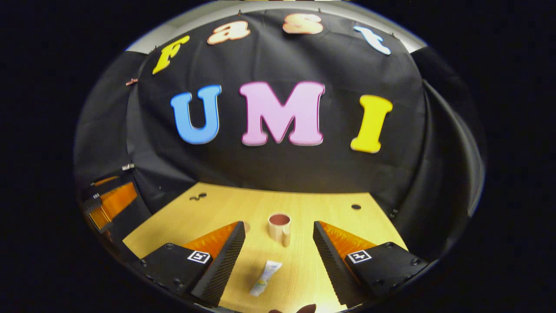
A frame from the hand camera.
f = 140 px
The Euclidean distance from the small beige cup at (x=279, y=228) to the desktop at (x=208, y=213) measures 15.6 inches.
Measured from the camera, the closer of point (x=296, y=190) and the small beige cup at (x=279, y=228) is the small beige cup at (x=279, y=228).
Measured from the camera, point (x=220, y=207) is 24.7 inches away.
Relative to the camera, the desktop at (x=208, y=213) sits at a depth of 22.5 inches.
In terms of distance to the camera, between point (x=205, y=239) and point (x=314, y=220) the larger belongs to point (x=314, y=220).
Measured from the camera, point (x=192, y=99) is 20.2 inches away.
The real-world distance between point (x=205, y=239) and point (x=296, y=190) is approximately 25.8 inches.
Relative to the camera, point (x=397, y=152) sits at a depth of 20.7 inches.
